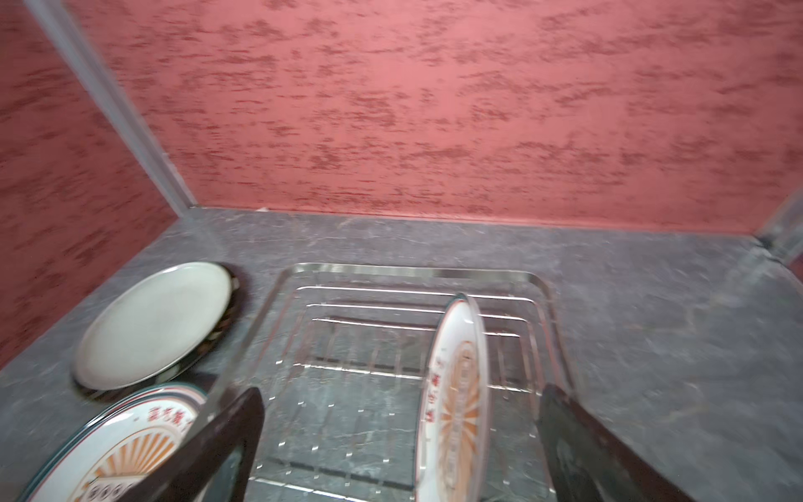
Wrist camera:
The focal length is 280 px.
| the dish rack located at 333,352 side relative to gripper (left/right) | left |
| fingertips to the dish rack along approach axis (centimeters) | 22.2 |
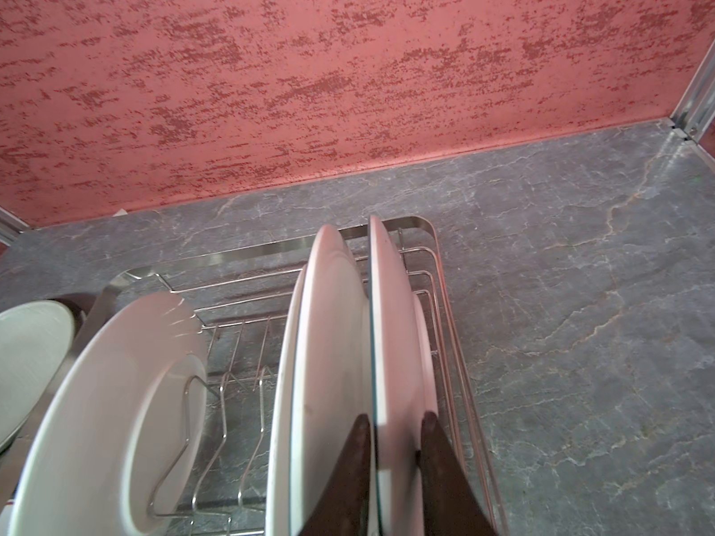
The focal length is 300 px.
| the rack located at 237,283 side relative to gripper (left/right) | left |
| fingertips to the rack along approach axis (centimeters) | 28.6 |
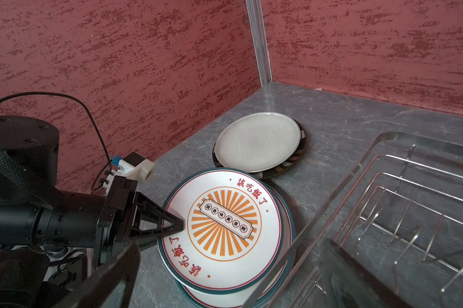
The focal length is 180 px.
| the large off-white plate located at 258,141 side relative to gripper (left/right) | right |
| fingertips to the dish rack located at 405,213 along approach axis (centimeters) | 13.3 |
